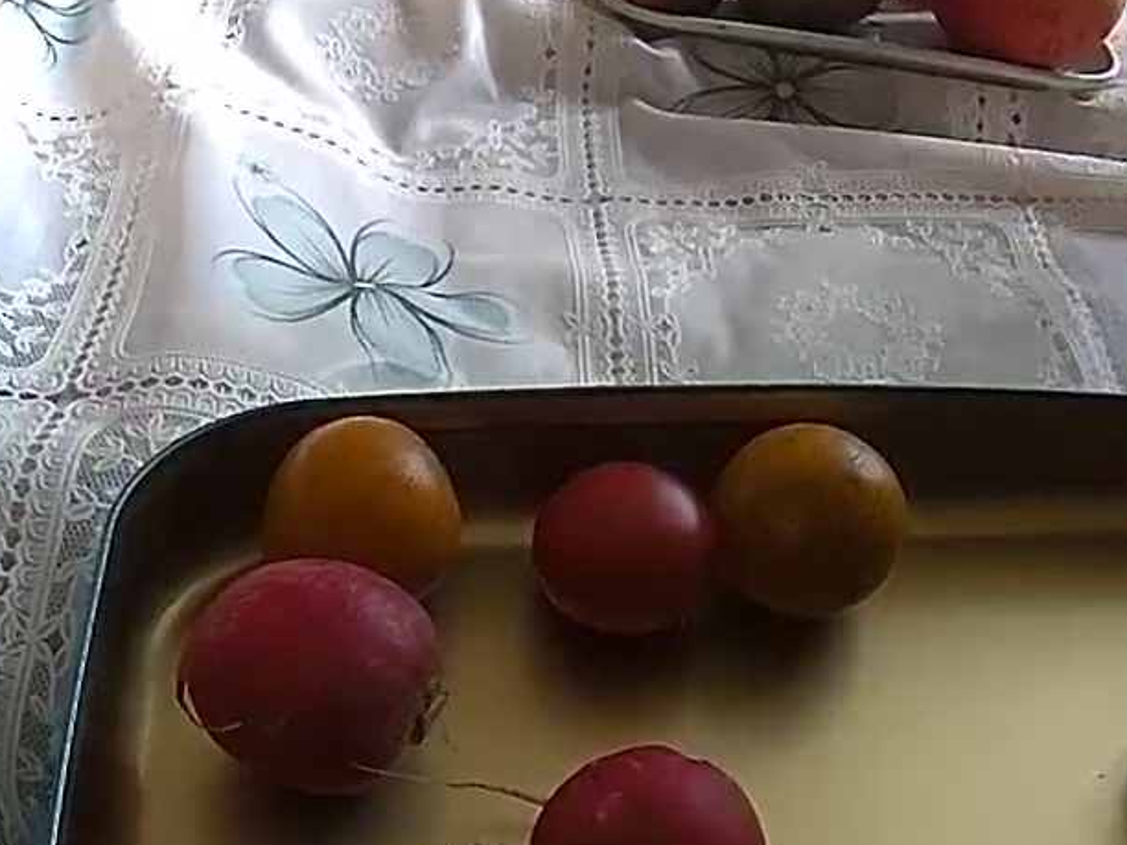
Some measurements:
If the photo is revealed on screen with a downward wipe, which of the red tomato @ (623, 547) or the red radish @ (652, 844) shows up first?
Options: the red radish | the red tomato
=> the red tomato
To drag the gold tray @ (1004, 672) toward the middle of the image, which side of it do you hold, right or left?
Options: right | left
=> left
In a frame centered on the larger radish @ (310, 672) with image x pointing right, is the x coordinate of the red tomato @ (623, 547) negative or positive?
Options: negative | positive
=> positive
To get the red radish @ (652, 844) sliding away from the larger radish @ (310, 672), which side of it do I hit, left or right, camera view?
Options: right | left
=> left
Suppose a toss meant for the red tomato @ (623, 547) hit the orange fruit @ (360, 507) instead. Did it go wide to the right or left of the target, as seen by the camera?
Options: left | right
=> left
